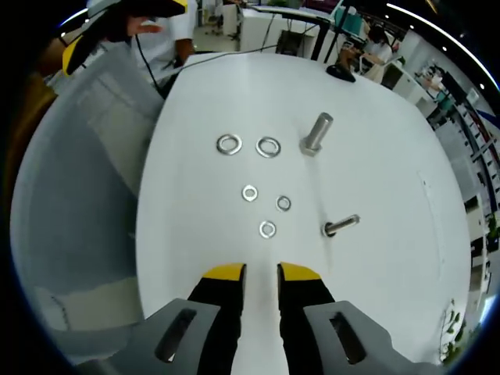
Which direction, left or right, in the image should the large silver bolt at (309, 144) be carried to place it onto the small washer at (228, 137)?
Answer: Left
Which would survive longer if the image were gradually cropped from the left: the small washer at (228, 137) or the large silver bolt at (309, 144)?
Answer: The large silver bolt
